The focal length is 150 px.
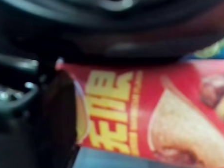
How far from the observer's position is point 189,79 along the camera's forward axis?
6.8cm

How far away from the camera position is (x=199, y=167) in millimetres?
68

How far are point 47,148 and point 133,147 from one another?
0.136 ft

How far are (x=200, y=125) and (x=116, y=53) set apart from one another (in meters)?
0.052

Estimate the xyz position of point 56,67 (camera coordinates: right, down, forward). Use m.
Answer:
(-0.024, -0.007, 0.069)

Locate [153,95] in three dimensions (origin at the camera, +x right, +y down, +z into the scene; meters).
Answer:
(0.020, 0.005, 0.070)

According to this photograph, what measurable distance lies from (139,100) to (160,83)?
13 mm

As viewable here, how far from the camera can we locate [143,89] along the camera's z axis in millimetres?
71

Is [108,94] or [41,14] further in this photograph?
[108,94]

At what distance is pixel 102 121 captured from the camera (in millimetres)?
77

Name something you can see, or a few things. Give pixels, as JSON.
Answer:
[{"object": "red chip can", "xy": [192, 122]}]

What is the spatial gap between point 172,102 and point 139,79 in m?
0.020

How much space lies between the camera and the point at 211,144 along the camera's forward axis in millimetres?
64

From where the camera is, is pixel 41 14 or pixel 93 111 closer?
pixel 41 14

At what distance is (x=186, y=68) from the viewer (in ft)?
0.231

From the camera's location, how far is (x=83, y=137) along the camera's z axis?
83mm

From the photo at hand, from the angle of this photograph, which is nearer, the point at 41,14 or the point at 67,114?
the point at 41,14

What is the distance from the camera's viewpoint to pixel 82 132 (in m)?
0.082
